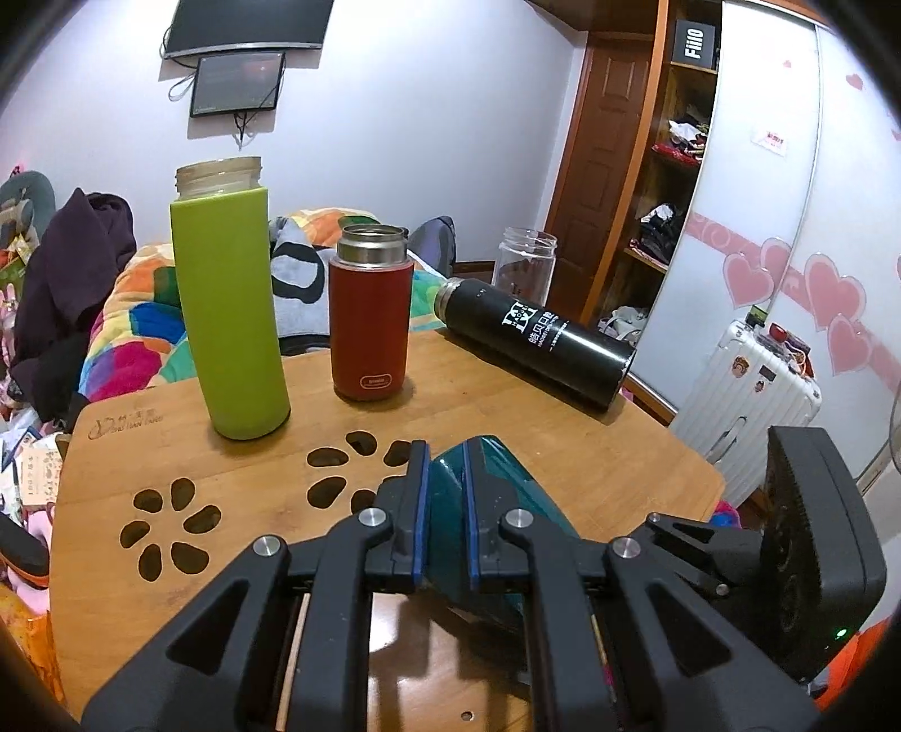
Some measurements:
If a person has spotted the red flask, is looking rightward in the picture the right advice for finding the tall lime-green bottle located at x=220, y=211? no
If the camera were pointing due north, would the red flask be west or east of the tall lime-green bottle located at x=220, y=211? east
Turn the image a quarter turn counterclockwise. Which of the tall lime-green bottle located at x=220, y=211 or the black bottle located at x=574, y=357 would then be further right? the black bottle
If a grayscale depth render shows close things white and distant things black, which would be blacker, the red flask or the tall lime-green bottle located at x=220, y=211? the red flask
